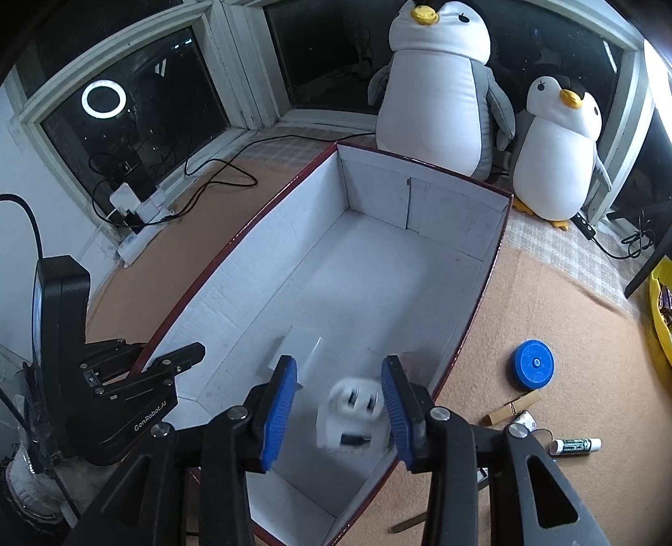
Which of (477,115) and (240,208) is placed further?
(240,208)

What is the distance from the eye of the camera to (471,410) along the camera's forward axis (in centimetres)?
19.4

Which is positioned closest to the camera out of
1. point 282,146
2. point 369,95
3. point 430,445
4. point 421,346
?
point 430,445

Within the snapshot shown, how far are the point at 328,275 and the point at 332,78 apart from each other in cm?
48.2

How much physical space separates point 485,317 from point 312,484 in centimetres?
23.3

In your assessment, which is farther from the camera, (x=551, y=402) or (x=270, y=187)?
(x=270, y=187)

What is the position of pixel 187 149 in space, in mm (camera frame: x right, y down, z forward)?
(-336, -289, 494)

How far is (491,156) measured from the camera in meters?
0.307

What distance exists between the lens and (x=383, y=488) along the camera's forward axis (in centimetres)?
16.9

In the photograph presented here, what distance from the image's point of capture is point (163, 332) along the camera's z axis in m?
0.175

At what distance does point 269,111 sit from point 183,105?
206mm

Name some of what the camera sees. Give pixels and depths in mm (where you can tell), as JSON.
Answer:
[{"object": "round white plug adapter", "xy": [352, 416]}, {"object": "blue cap", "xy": [534, 364], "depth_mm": 192}]

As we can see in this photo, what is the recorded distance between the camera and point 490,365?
0.700ft

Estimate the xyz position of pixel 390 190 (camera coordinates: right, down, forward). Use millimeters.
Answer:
(60, -92, 283)

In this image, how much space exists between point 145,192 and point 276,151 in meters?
0.268

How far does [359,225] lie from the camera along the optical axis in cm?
32.9

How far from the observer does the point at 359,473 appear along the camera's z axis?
17.9cm

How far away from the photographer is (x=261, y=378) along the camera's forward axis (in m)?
0.240
